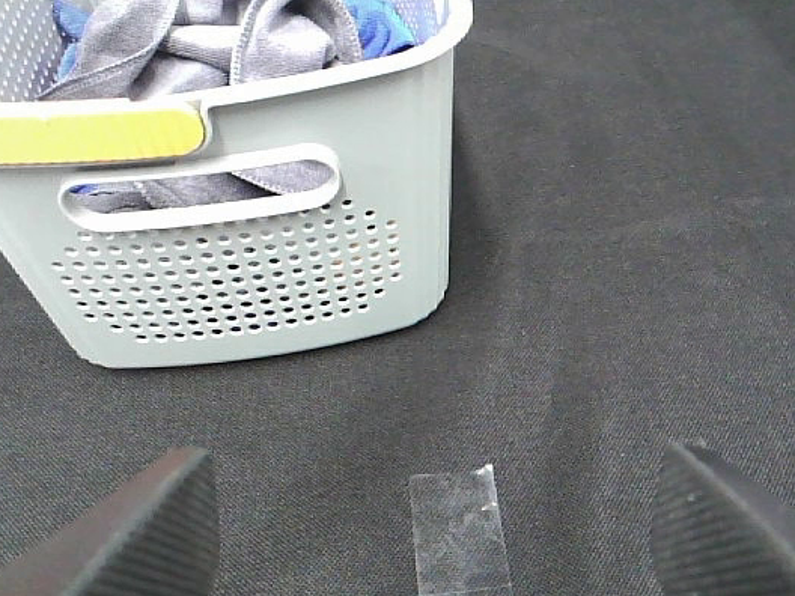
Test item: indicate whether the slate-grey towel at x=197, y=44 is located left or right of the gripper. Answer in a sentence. In this image, the slate-grey towel at x=197, y=44 sits on the gripper's left.
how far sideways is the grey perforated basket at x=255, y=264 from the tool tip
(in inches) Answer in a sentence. Measured left/right from the fingertips, the grey perforated basket at x=255, y=264 sits 3.4 inches left.
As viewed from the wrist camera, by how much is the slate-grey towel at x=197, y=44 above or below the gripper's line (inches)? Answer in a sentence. Viewed through the wrist-mounted camera, the slate-grey towel at x=197, y=44 is displaced vertically from the gripper's boresight by 2.3 inches up.
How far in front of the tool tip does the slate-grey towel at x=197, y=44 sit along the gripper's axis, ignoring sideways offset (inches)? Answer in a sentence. To be level with the slate-grey towel at x=197, y=44, the gripper must still advance 14.9 inches.
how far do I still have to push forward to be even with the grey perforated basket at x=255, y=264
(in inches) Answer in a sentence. The gripper's remaining advance to be level with the grey perforated basket at x=255, y=264 is 10.1 inches.
